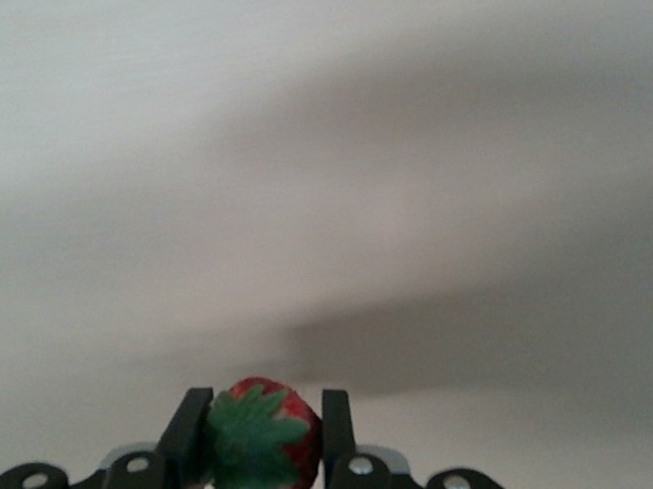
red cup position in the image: not in this picture
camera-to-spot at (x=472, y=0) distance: 15 cm
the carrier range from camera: not in view
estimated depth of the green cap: 14 cm
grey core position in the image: no grey core visible
